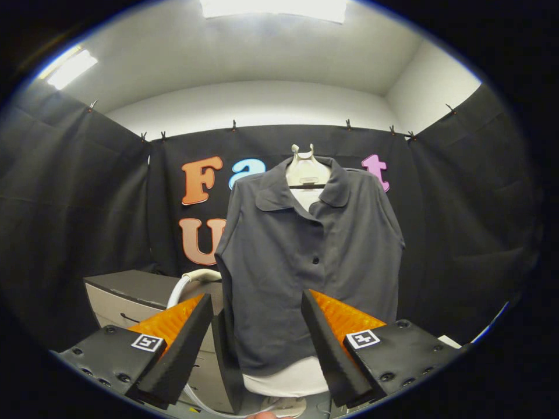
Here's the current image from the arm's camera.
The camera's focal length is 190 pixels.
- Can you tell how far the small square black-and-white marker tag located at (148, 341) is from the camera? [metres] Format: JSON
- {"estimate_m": 0.050}
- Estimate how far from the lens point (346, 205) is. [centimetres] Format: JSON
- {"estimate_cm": 45.6}
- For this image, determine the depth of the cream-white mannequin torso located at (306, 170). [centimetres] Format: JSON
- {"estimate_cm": 50.9}
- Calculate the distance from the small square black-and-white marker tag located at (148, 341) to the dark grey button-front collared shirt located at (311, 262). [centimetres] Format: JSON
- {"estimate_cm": 39.1}
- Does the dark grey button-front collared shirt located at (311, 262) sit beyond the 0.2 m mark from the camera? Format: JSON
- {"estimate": true}
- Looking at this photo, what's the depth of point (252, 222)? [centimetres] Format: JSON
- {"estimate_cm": 45.5}
